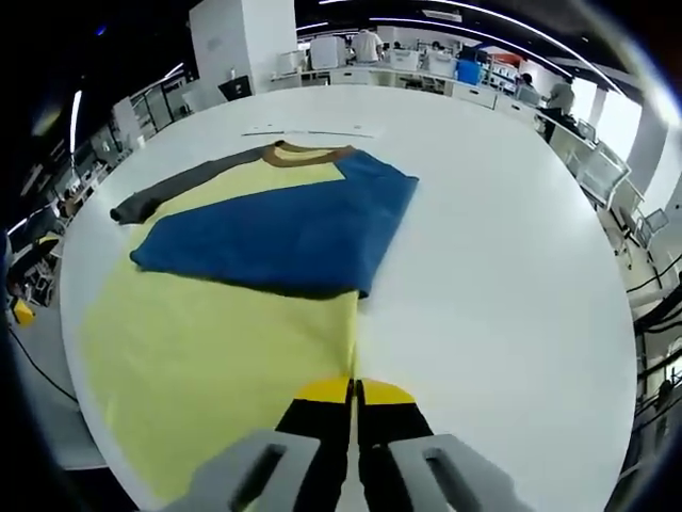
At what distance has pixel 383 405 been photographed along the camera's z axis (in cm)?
8.0

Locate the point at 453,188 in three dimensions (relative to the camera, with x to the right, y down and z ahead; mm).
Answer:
(117, -98, 224)

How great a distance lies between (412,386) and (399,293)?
0.209ft

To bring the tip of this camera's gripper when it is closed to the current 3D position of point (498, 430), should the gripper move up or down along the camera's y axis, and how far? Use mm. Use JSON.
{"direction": "down", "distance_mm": 43}

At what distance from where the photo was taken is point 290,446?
2.06 inches

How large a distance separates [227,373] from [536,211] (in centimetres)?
35.7

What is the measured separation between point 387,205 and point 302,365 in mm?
153

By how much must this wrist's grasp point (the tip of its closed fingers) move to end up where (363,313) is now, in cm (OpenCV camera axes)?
(-0.3, -3.0, 1.9)

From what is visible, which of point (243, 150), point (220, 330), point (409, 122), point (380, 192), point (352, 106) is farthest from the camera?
point (352, 106)

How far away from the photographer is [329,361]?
0.399 ft

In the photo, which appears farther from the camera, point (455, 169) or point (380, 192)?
point (455, 169)

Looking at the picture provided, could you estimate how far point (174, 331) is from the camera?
13.7cm

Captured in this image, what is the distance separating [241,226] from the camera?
195mm

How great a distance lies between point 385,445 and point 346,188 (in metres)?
0.216

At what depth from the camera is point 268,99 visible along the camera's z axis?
2.078 feet

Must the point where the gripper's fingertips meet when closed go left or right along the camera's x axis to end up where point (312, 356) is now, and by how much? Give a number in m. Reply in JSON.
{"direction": "left", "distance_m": 0.034}

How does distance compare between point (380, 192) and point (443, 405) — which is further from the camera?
point (380, 192)

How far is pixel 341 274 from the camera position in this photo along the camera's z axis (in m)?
0.154

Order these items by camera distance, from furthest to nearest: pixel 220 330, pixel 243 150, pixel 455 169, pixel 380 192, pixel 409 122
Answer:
pixel 409 122 > pixel 243 150 > pixel 455 169 > pixel 380 192 > pixel 220 330

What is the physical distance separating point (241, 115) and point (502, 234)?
76.1 cm

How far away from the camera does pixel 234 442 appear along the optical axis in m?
0.091

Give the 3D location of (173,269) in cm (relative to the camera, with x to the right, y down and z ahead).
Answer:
(-17.8, -0.5, 17.3)

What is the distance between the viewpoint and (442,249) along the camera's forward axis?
174 millimetres

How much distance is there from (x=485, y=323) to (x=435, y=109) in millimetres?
573

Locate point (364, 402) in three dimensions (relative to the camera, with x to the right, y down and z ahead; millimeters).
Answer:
(6, 53, 83)

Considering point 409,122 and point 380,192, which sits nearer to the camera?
point 380,192

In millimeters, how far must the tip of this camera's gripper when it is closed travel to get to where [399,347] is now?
22
